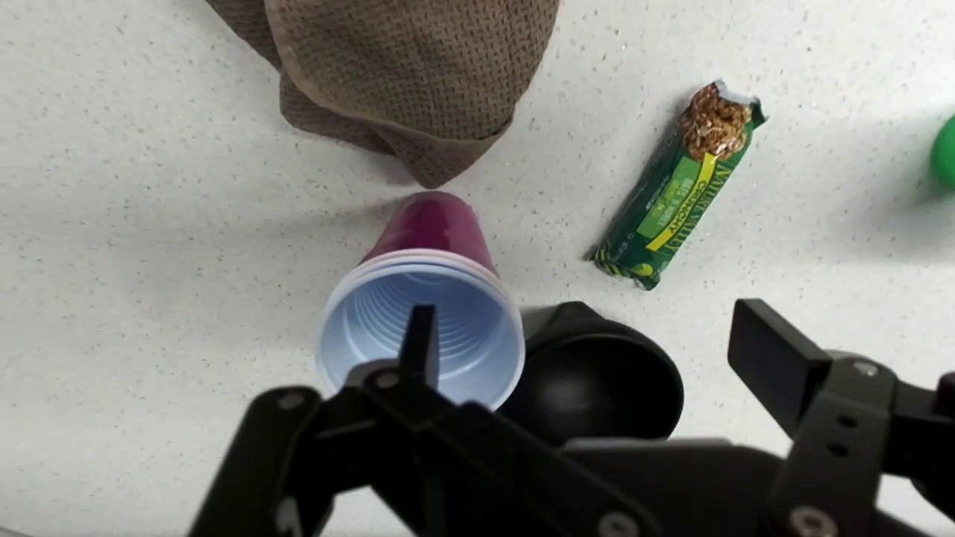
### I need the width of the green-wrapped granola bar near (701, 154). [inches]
around 1.7 in

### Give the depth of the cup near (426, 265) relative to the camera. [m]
around 0.214 m

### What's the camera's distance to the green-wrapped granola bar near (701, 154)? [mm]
around 313 mm

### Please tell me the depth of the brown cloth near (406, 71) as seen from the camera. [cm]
around 26.3 cm

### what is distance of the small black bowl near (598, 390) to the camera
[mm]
around 387 mm

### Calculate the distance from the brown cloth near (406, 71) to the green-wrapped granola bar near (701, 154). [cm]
around 17.2 cm

